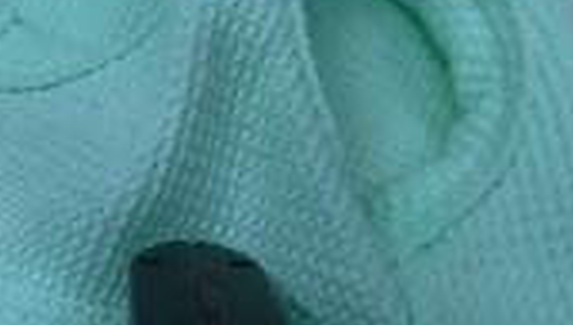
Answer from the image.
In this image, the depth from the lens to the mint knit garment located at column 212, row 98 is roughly 10.8 centimetres.
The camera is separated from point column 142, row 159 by 10.0 centimetres.
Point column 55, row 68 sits 12.4 centimetres from the camera.
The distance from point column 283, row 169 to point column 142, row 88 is 3.0 centimetres.
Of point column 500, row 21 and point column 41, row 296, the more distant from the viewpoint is point column 500, row 21.
